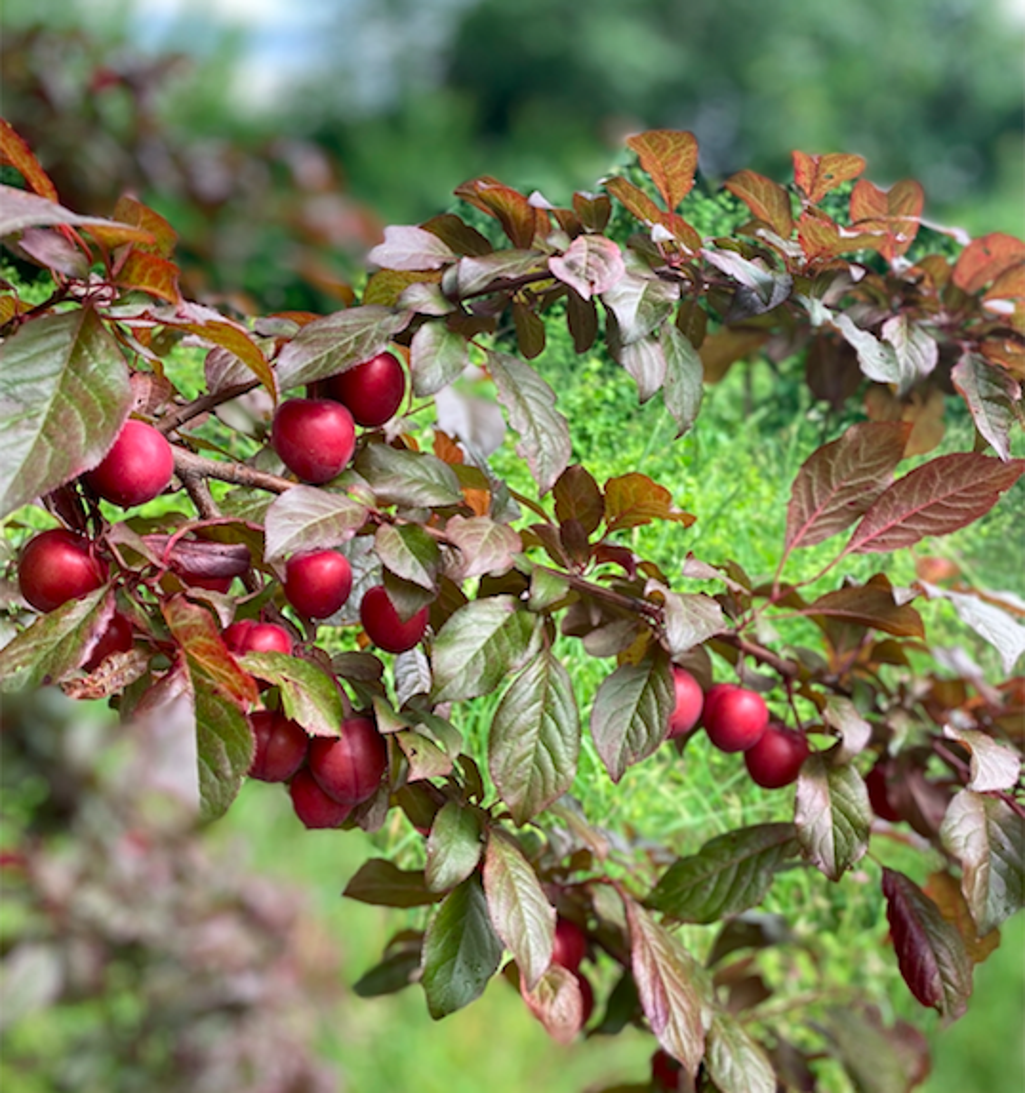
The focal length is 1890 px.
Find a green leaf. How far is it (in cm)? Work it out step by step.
Position in the image: (214, 703)
Edges: (195, 604), (227, 808)
Span in the image = √((227 − 195)² + (808 − 604)²) = 206 px
Physical span ≈ 6.6 cm
Distance from the camera = focal length × physical span / span in the image = 1890 × 6.6 / 206 = 60.6 cm
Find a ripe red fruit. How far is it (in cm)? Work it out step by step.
Position in the image: (349, 762)
Edges: (334, 798), (368, 718)
Span in the image = √((368 − 334)² + (798 − 718)²) = 87 px
Physical span ≈ 3.0 cm
Distance from the camera = focal length × physical span / span in the image = 1890 × 3.0 / 87 = 65.2 cm
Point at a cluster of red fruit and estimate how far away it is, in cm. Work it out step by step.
Position in the image: (738, 728)
Edges: (673, 684), (799, 768)
Span in the image = √((799 − 673)² + (768 − 684)²) = 151 px
Physical span ≈ 6.2 cm
Distance from the camera = focal length × physical span / span in the image = 1890 × 6.2 / 151 = 77.6 cm
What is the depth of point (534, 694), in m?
0.669
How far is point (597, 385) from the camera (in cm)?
89.1
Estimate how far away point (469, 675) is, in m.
0.642
